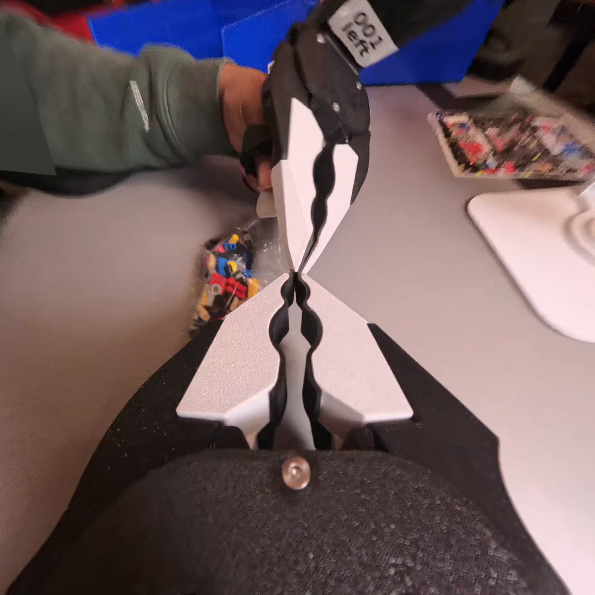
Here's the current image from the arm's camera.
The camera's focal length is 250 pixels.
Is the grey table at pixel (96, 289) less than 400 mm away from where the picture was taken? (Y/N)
Y.
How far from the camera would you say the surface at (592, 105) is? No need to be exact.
Roughly 1317 mm.
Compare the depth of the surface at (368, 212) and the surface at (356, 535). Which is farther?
The surface at (368, 212).
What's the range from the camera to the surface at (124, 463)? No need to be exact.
Roughly 54 mm.
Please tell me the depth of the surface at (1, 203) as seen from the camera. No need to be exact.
Roughly 276 mm.
